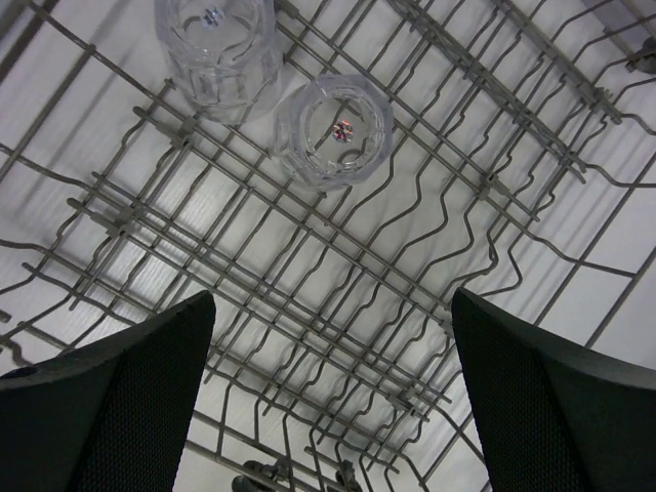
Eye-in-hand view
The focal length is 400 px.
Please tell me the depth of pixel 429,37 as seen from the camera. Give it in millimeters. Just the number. 329
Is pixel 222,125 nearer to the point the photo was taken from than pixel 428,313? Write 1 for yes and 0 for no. 1
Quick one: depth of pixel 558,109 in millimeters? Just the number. 363
